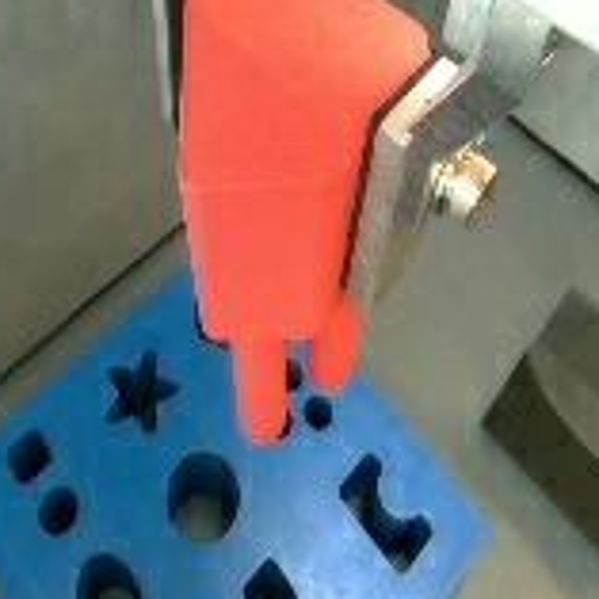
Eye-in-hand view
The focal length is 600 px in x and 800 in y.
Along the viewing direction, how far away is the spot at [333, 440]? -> 14.4 inches
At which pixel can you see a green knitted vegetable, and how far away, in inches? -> not visible
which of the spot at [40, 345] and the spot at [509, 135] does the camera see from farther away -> the spot at [509, 135]
